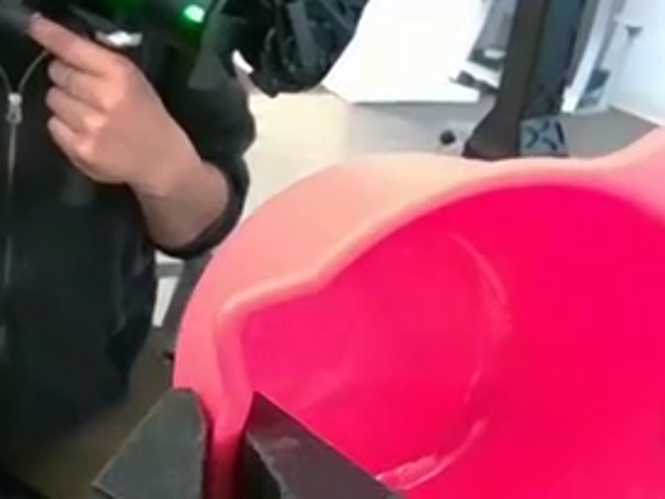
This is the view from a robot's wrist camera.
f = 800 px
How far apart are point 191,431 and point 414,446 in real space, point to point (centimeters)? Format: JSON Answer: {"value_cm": 7.2}
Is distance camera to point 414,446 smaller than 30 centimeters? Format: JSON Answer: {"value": true}
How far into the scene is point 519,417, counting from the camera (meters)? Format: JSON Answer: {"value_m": 0.148}
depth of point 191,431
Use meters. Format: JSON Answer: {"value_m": 0.087}
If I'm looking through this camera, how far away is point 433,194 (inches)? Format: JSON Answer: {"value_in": 4.0}
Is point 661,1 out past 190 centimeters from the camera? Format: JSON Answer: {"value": true}
